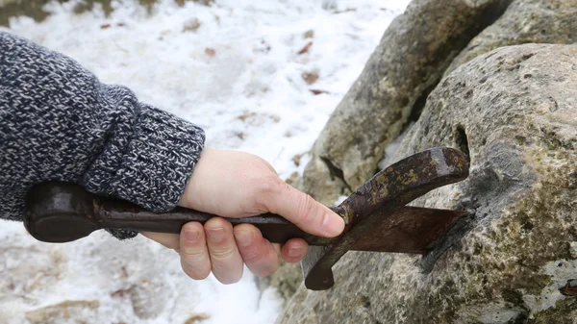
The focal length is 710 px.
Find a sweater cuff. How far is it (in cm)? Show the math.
Position in the image: (150, 162)
Edges: (109, 231), (190, 123)
Size in the image = √((190 − 109)² + (231 − 123)²) = 135 px
True size ≈ 9.0 cm
Depth = focal length × true size / size in the image = 710 × 9.0 / 135 = 47.3 cm
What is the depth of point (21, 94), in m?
0.448
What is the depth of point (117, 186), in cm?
46.3
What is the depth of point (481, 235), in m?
0.465
